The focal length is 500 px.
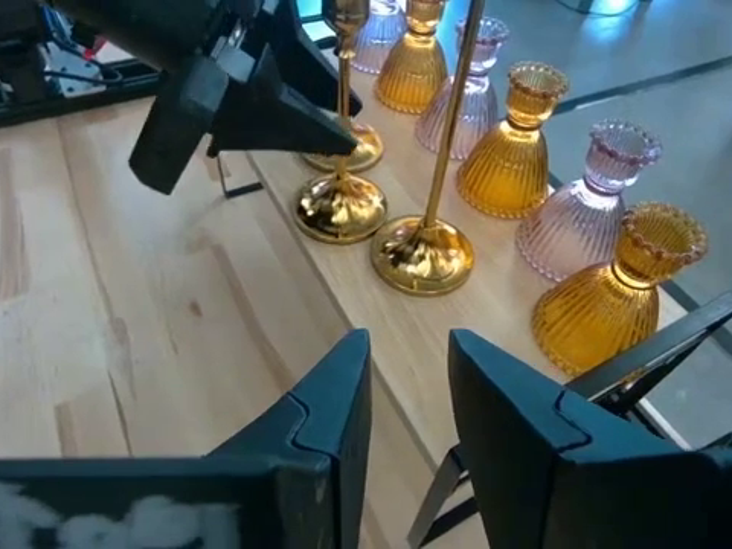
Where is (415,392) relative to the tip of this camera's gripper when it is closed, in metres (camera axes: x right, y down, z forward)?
(0.014, 0.045, 0.156)

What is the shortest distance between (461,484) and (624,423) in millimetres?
179

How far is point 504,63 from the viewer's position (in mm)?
2467

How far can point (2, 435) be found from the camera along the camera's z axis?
0.379m

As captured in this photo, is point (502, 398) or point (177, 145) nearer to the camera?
point (502, 398)

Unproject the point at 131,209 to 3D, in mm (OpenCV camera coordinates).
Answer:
(-253, -70, 538)

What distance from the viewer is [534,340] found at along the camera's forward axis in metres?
0.290

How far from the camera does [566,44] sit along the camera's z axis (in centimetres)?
264.6

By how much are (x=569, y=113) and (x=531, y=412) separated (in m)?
2.462

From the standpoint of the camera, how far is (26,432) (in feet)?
1.250

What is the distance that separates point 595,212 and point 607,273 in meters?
0.050

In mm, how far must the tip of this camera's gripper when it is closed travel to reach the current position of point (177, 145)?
143

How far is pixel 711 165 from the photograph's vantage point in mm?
2052

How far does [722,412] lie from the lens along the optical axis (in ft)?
4.383

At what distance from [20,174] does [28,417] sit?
12.22 inches

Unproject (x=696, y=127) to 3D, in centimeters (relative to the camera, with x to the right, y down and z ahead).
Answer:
(151.3, -67.4, 221.8)

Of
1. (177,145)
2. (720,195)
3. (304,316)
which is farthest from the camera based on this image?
(720,195)

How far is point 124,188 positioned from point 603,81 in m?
2.518

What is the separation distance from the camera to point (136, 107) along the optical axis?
65.7cm

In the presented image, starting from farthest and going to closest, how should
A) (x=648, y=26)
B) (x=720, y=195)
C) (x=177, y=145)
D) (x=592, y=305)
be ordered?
(x=648, y=26) > (x=720, y=195) > (x=592, y=305) > (x=177, y=145)

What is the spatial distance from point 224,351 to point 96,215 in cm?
22.9

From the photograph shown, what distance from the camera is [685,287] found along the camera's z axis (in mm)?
1617

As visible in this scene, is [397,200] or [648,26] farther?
[648,26]

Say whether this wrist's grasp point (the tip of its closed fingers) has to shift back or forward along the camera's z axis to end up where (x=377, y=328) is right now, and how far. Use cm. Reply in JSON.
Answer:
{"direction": "forward", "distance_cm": 18.0}

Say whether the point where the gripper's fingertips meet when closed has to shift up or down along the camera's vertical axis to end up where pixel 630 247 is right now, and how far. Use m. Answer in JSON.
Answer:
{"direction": "up", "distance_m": 0.031}

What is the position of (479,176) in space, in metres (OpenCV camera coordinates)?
(0.081, -0.070, 0.353)

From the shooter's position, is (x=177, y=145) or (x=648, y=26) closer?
(x=177, y=145)
